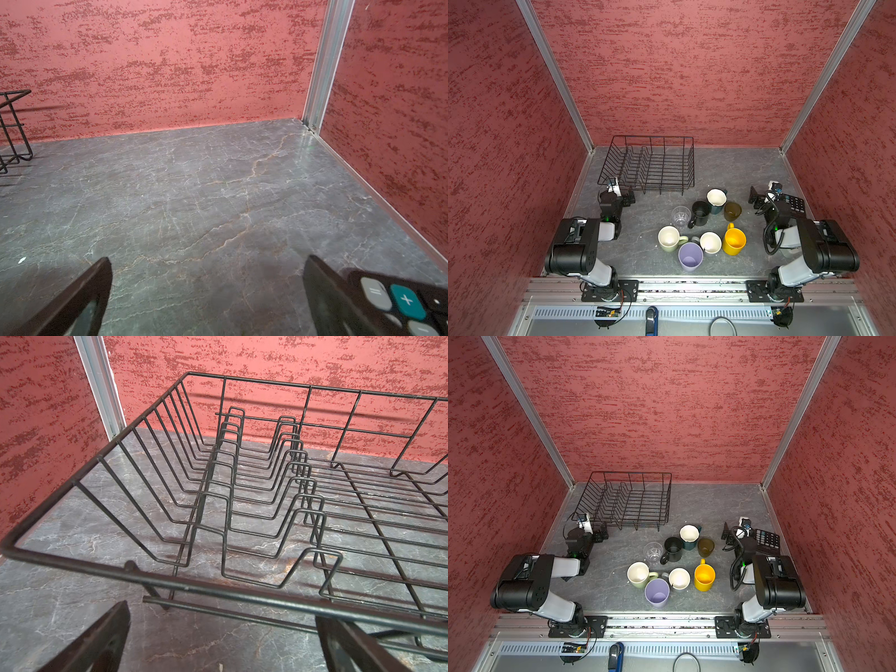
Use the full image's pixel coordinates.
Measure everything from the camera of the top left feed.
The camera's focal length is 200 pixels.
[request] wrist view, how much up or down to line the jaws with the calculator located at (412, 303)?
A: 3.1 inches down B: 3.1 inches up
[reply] A
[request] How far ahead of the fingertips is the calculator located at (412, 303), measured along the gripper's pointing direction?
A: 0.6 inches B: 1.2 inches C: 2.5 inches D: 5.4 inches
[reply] B
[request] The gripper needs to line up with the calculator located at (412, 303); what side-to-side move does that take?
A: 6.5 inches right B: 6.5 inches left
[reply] A
